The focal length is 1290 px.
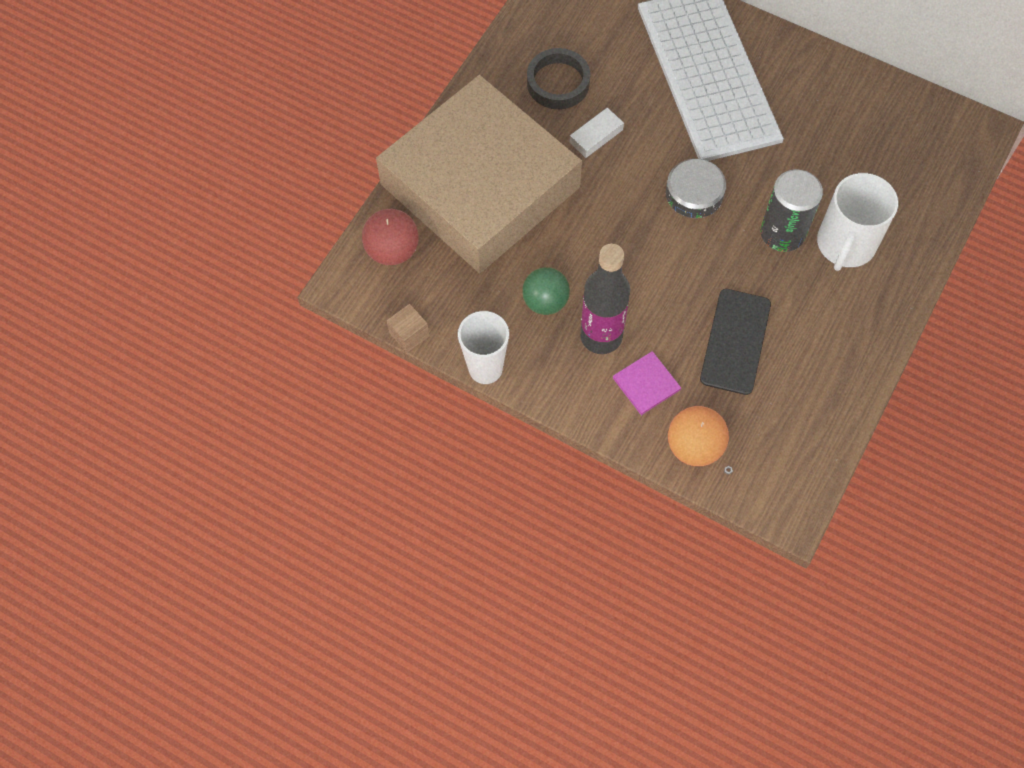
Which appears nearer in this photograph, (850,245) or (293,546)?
(850,245)

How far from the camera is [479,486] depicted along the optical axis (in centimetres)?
261.0

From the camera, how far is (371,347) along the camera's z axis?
2736 millimetres

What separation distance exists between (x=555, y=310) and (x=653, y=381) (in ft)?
0.55

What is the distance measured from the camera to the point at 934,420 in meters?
2.66

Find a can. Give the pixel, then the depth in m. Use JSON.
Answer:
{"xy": [695, 188], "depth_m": 1.862}

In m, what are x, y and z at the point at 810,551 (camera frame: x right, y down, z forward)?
(0.390, 0.219, 1.681)

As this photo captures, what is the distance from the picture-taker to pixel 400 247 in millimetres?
1801

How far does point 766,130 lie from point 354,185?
4.012 feet

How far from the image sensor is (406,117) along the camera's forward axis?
2.97 metres

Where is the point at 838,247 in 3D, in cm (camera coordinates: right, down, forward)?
(46.0, -19.2, 181.3)

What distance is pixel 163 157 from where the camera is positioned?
293.2 centimetres

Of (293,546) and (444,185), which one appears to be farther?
(293,546)

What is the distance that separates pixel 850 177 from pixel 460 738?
127.4 cm

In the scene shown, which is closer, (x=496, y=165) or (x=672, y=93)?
(x=496, y=165)

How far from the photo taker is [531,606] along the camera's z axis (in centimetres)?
251.0

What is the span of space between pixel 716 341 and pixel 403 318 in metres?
0.44

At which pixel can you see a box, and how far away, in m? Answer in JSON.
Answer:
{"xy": [479, 172], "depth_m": 1.832}

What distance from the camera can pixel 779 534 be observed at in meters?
1.69
